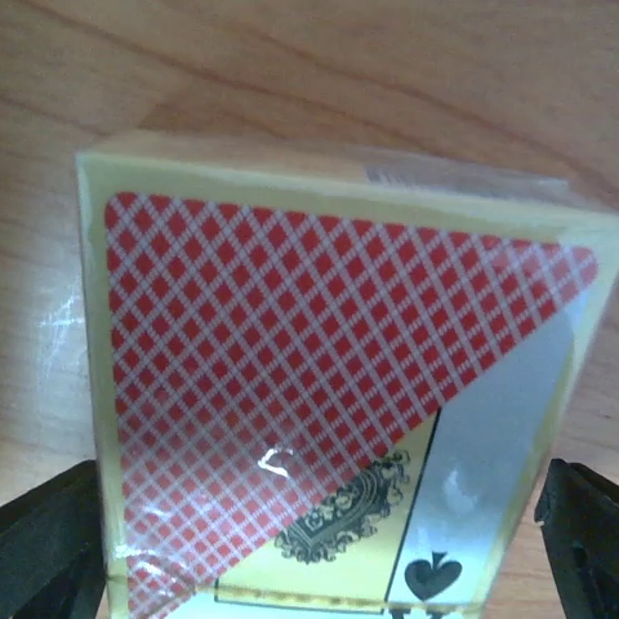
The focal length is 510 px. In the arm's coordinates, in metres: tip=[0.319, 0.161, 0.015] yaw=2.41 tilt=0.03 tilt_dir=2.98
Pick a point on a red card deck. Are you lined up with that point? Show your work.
Red card deck: pixel (338, 374)
Where the gripper would land: (331, 487)
Gap right in the picture ≈ 0.000 m
Gap up in the picture ≈ 0.035 m
Picture right, in the arm's axes = (cos(yaw), sin(yaw)) = (cos(2.41), sin(2.41)) = (-0.744, 0.668)
Picture up, in the arm's axes = (-sin(yaw), cos(yaw)) = (-0.668, -0.744)
Move = gap right * picture right + gap up * picture up = 0.000 * (-0.744, 0.668) + 0.035 * (-0.668, -0.744) = (-0.023, -0.026) m
New position = tip + move = (0.319, 0.161) + (-0.023, -0.026) = (0.296, 0.135) m
Length of the move = sqrt((-0.023)^2 + (-0.026)^2) = 0.035 m
Lined up (within 0.02 m)? 0.035 >= 0.02, so no
